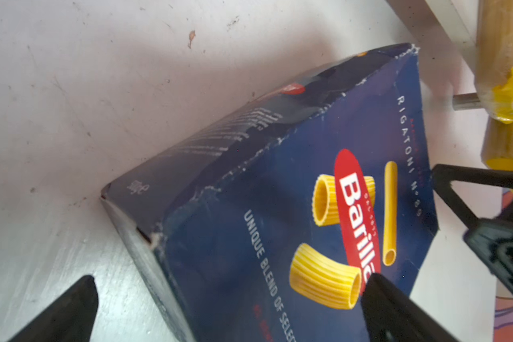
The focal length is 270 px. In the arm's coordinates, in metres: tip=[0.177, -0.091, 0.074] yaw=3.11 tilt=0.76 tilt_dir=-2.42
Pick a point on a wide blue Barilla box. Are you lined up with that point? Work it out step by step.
Wide blue Barilla box: pixel (261, 219)
Going straight down, the gripper lands at: (225, 294)
Offset right in the image ≈ 0.014 m
Offset up in the image ≈ 0.023 m
Image right, in the arm's axes = (cos(yaw), sin(yaw)) = (cos(3.11), sin(3.11)) = (-1.000, 0.032)
Image up, in the arm's axes = (-sin(yaw), cos(yaw)) = (-0.032, -1.000)
Move = offset right × image right + offset up × image up = 0.014 × (-1.000, 0.032) + 0.023 × (-0.032, -1.000) = (-0.015, -0.023) m
Goal = tip + move = (0.177, -0.091) + (-0.015, -0.023) = (0.162, -0.114) m
Distance to move = √((-0.015)² + (-0.023)²) = 0.027 m
Lined up (within 0.02 m)? 0.027 ≥ 0.02, so no
